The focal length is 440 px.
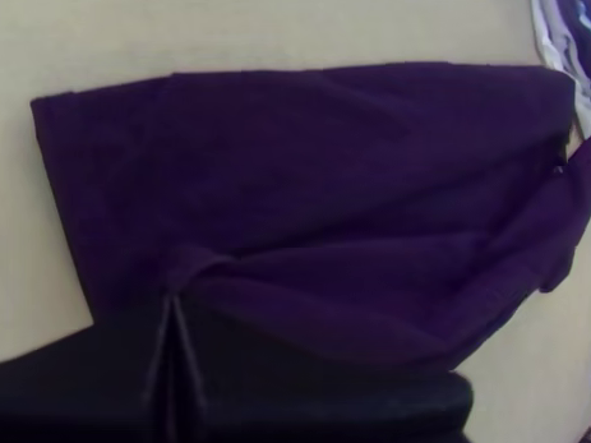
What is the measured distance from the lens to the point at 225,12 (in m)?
0.26

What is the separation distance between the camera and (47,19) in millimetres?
196

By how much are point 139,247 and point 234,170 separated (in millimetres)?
67

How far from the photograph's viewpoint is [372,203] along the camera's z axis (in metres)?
0.29

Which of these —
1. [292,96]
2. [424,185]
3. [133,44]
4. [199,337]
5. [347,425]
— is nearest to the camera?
[347,425]

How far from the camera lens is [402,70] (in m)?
0.34

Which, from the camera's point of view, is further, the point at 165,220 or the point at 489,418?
the point at 489,418

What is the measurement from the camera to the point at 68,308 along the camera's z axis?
0.619ft

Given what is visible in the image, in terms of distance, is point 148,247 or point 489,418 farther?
point 489,418

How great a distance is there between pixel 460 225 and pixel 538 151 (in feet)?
0.57

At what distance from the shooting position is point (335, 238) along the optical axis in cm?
27.4

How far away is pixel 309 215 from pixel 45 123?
0.508 ft

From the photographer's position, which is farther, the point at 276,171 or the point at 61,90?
the point at 276,171

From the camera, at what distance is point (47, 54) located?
0.20m

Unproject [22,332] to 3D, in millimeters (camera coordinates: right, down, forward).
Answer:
(-125, 56, 175)

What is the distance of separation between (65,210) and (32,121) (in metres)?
0.05

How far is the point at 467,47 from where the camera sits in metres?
0.42

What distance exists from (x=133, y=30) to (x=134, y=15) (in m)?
0.01

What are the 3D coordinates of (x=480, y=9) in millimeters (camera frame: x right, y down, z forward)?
(242, -242, 460)

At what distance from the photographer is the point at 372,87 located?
0.31 metres

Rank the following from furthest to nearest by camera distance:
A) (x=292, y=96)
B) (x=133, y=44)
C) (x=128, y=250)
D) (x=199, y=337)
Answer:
(x=292, y=96) → (x=133, y=44) → (x=128, y=250) → (x=199, y=337)

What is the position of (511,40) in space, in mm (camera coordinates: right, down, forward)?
(297, -219, 492)

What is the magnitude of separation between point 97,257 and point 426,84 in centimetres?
29.1
